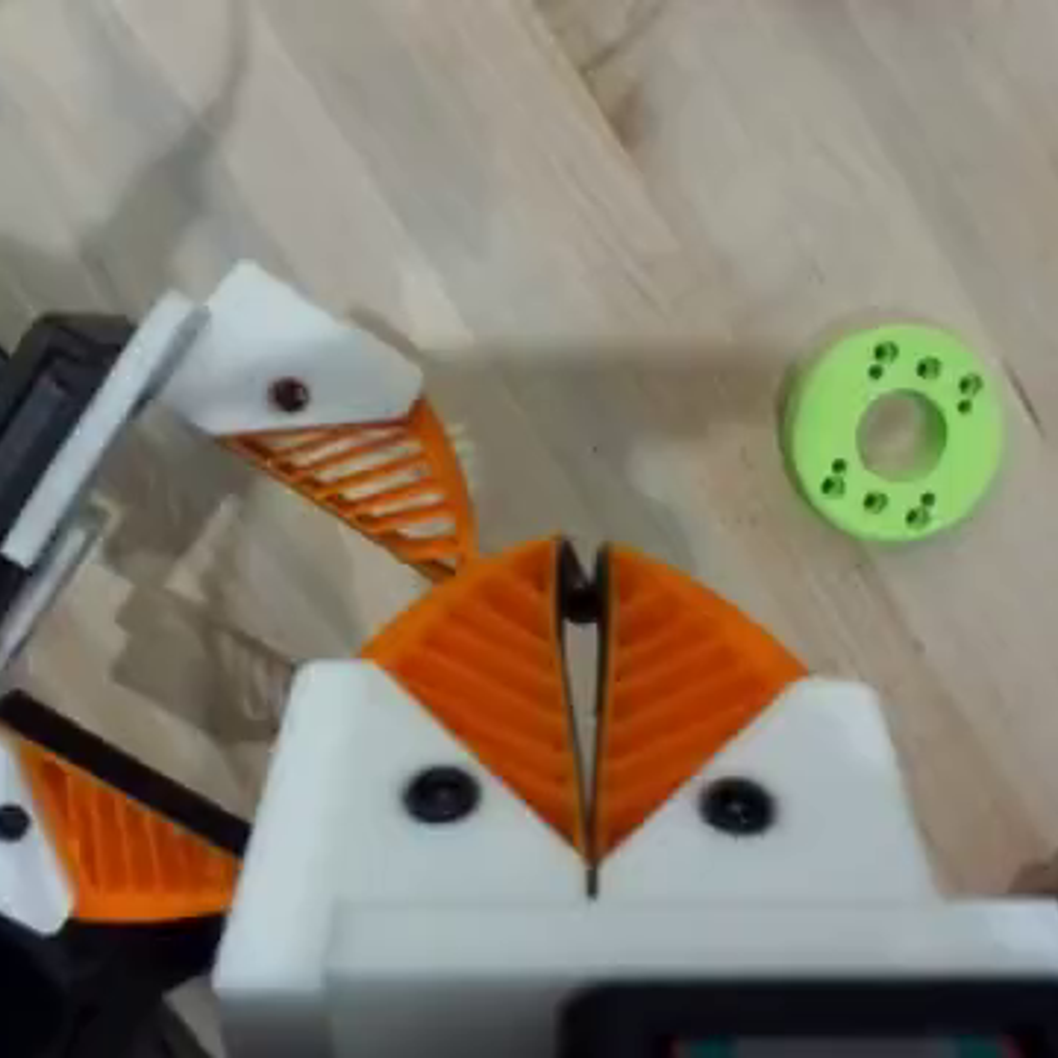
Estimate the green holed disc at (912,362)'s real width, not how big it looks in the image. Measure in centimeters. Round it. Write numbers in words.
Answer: nine centimetres
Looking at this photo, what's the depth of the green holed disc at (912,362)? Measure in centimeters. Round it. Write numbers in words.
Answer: forty-three centimetres
